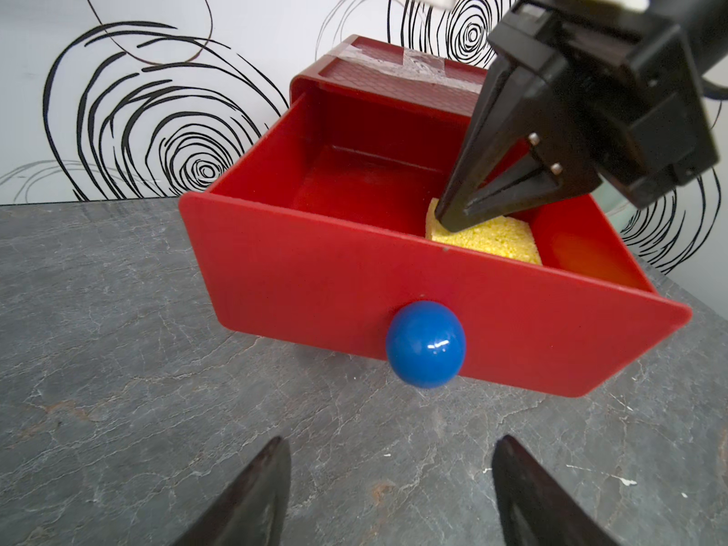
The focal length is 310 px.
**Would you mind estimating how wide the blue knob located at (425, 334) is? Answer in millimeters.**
30mm

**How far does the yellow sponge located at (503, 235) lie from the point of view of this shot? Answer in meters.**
0.20m

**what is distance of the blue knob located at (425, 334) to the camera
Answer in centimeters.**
11cm

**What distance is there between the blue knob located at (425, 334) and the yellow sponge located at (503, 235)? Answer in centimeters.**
11cm

